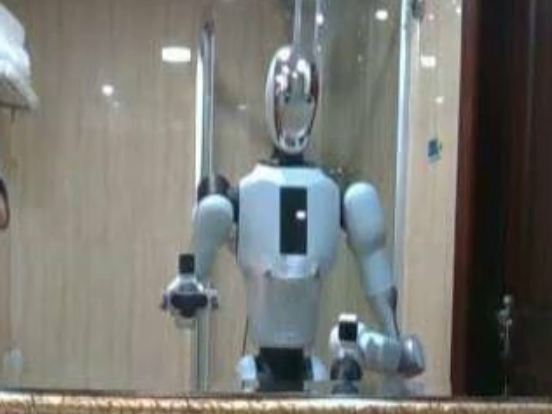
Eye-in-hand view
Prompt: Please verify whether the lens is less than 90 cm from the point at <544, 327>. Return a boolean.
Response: False

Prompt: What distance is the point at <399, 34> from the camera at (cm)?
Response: Looks like 273.4 cm.

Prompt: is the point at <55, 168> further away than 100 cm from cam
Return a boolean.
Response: True

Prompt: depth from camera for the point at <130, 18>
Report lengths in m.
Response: Somewhere near 3.184 m.

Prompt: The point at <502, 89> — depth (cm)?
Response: Approximately 208.3 cm.

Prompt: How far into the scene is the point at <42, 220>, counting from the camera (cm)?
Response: 297.0 cm or so.

